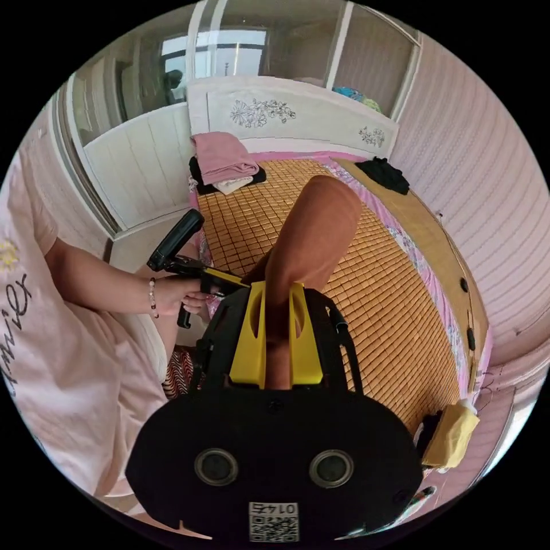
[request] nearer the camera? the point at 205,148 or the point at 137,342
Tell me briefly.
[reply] The point at 137,342 is closer.
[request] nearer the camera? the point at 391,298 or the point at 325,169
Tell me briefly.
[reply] The point at 391,298 is closer.
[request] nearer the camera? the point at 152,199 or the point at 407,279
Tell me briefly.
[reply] The point at 407,279 is closer.
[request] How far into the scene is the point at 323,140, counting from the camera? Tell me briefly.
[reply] Somewhere near 91.0cm.
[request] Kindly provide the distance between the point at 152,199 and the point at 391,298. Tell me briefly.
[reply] ~165.3cm
